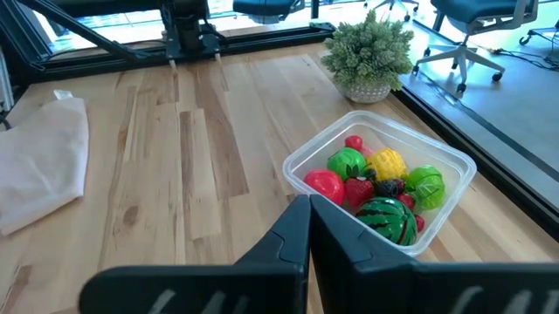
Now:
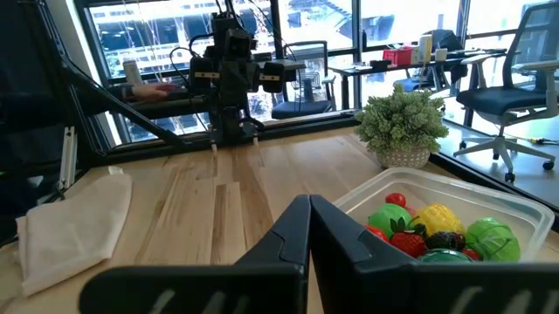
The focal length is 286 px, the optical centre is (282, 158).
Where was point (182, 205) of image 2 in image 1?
[146, 136]
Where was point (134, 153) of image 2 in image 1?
[79, 68]
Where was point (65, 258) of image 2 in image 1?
[34, 196]
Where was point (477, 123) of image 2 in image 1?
[445, 29]
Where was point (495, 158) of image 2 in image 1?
[453, 67]
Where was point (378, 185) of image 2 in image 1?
[341, 128]
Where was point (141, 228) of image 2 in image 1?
[108, 163]
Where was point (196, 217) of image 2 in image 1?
[162, 150]
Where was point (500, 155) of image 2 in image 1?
[458, 65]
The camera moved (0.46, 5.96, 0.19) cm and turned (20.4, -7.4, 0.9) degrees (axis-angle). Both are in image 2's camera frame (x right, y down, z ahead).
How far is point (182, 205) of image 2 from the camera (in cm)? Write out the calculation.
Same point in image 1: (146, 136)
Lens distortion: small
With the camera's turn undone = (146, 136) rotated by (-20.4, 7.4, -0.9) degrees = (186, 240)
Disparity in y = 240 - 205 = 35 px
Pixels from centre = 240 - 158 = 82 px
Depth = (focal length * move down - pixels from centre * move ahead) / disparity = (286 * 5.96 - 82 * 0.19) / 35 = (1704.56 - 15.58) / 35 = 1688.98 / 35 = 48.3 cm
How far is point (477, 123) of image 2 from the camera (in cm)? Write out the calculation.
Same point in image 1: (445, 29)
Lens distortion: small
With the camera's turn undone = (445, 29) rotated by (-20.4, 7.4, -0.9) degrees = (478, 130)
Disparity in y = 130 - 123 = 7 px, too small to triangulate
Estimated depth ≈ 330.4 cm
